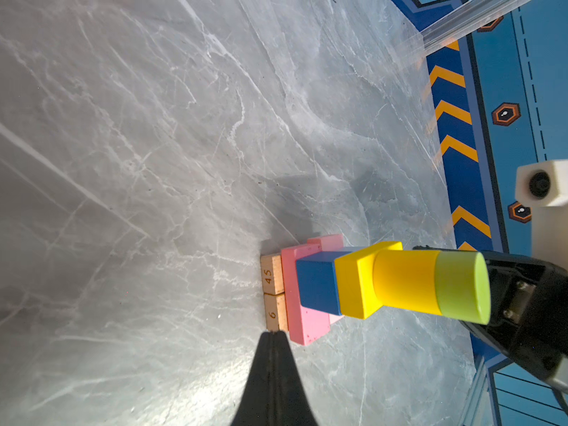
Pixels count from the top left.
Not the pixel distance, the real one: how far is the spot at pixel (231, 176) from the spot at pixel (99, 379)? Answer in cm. 12.4 cm
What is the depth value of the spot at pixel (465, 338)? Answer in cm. 51.9 cm
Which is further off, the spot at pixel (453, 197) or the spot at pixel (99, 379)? the spot at pixel (453, 197)
